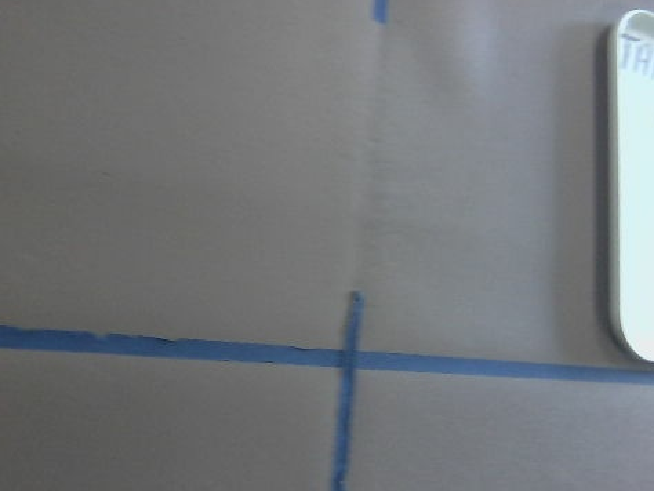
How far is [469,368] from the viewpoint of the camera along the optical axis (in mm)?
405

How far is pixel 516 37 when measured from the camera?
18.10 inches

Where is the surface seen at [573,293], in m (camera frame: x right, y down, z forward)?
(0.176, 0.034, 0.458)

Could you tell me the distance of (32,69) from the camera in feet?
0.97

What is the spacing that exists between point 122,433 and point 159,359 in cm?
3.7

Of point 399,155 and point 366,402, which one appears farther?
point 399,155

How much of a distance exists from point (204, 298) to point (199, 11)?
0.501ft

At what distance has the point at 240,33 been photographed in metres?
0.35

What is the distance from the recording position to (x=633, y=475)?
47.0 cm

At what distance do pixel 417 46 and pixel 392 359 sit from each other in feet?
0.66

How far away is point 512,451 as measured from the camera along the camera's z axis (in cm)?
41.5

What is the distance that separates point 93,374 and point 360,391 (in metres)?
0.14

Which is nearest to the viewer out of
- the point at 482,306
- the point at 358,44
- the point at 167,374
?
the point at 167,374

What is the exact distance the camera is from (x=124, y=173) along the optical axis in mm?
312

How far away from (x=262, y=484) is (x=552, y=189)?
284 millimetres

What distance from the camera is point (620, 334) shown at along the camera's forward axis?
0.47m

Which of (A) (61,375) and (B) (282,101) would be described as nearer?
(A) (61,375)

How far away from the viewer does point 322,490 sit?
345mm

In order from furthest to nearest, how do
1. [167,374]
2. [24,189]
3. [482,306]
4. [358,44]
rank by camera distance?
1. [482,306]
2. [358,44]
3. [167,374]
4. [24,189]

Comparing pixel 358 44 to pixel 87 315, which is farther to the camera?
pixel 358 44

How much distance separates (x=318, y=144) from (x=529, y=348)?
0.20 meters

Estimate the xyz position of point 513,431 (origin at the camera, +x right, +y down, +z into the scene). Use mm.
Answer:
(120, 119, 417)

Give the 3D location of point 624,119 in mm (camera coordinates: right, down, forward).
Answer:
(240, -102, 513)
